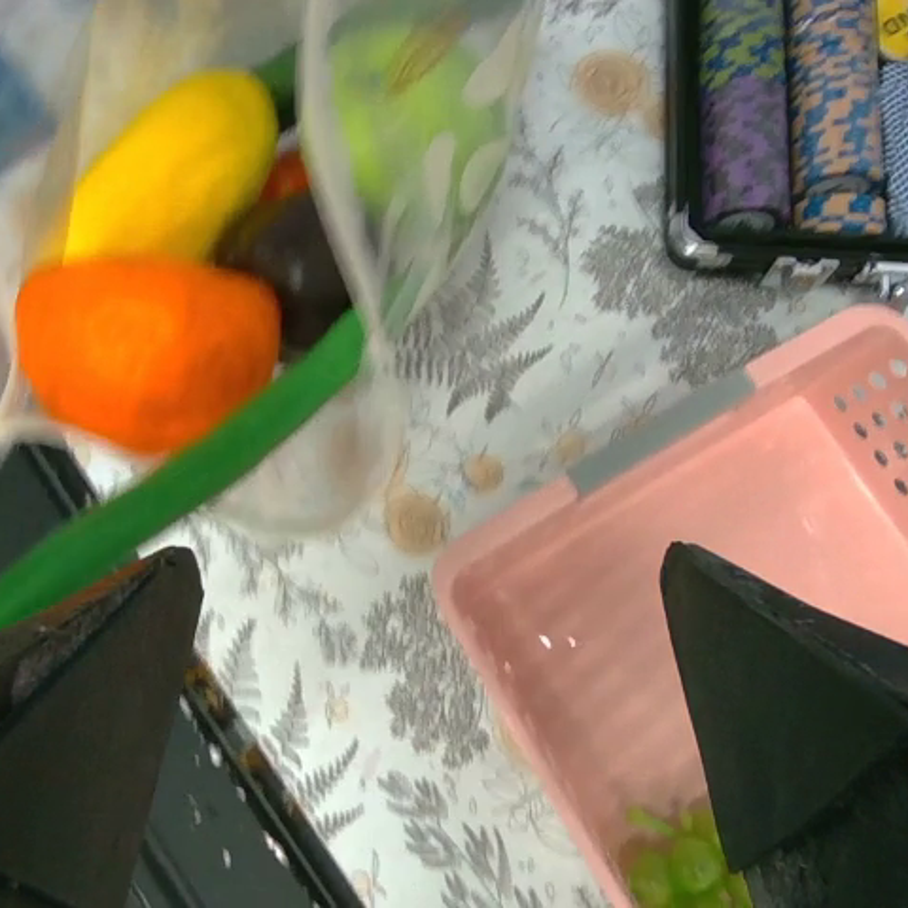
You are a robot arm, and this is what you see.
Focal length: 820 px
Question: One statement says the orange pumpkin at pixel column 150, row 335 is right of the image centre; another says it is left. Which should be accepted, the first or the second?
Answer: the second

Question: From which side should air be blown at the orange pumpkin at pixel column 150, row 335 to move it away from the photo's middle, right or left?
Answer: right

